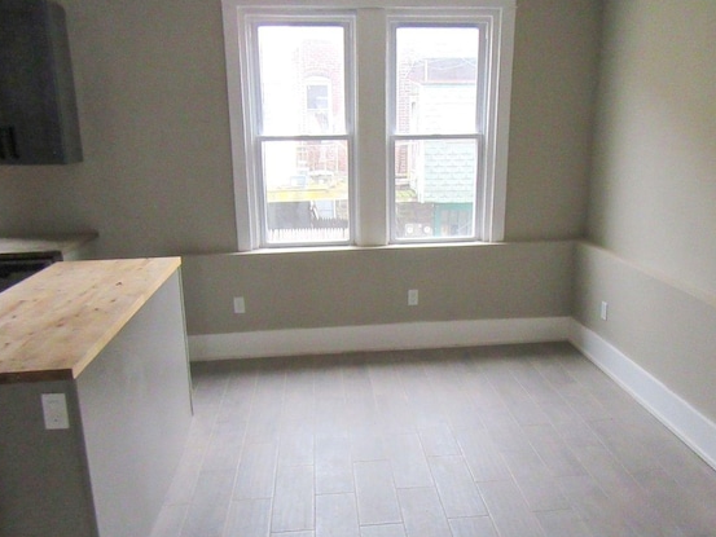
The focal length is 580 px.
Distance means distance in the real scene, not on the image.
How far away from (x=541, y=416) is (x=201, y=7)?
3150 mm

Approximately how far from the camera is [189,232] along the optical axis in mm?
3875

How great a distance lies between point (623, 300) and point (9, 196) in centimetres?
388

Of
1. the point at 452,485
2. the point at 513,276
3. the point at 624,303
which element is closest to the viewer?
the point at 452,485

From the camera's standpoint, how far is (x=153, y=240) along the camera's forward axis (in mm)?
3859

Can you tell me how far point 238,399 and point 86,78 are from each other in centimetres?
218

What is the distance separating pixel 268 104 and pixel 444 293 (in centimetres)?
177

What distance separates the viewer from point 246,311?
13.0 ft

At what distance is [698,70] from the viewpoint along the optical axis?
9.26ft

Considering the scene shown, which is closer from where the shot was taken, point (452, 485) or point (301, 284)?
point (452, 485)

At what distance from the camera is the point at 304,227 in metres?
4.03

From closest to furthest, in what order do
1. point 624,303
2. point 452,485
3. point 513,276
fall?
point 452,485
point 624,303
point 513,276

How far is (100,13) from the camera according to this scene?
354cm

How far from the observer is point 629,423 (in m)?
3.03

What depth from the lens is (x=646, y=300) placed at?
322 cm

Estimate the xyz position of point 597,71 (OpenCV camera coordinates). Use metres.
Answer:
(1.62, -1.33, 3.87)

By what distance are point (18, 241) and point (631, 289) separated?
3674 mm

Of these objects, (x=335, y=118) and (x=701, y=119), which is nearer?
(x=701, y=119)

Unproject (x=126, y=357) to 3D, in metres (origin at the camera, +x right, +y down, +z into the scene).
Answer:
(-0.85, 0.33, 2.13)

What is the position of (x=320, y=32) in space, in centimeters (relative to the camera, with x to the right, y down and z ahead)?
(-24, -153, 377)

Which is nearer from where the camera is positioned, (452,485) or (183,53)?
(452,485)

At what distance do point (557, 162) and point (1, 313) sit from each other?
134 inches

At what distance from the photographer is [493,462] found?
8.90 feet
